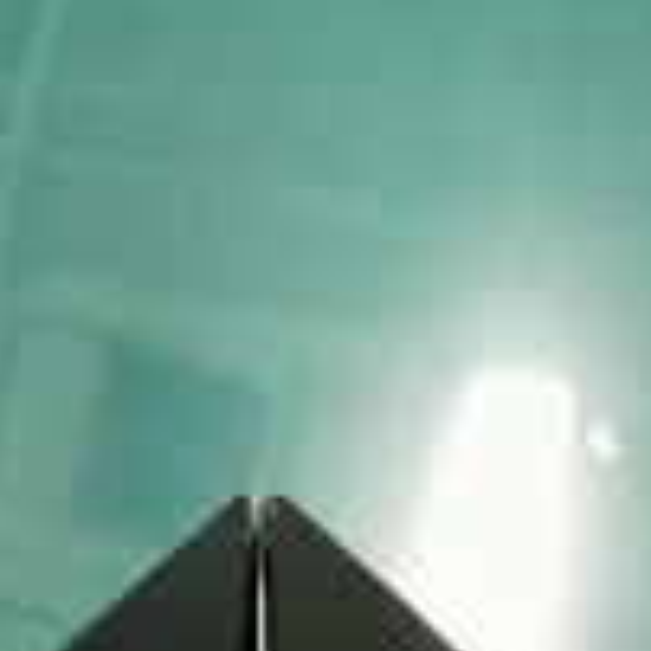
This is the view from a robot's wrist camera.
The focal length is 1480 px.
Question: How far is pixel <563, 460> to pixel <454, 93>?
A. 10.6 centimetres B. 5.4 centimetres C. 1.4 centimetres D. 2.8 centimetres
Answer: A

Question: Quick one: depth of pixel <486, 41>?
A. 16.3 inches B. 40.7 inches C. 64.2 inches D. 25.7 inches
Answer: A

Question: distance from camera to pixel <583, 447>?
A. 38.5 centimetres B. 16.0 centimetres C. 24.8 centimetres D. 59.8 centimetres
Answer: A

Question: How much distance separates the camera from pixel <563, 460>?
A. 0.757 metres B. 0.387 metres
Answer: B

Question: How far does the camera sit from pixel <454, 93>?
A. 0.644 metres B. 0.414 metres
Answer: B

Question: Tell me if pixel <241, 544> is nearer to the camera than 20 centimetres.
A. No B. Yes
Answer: B

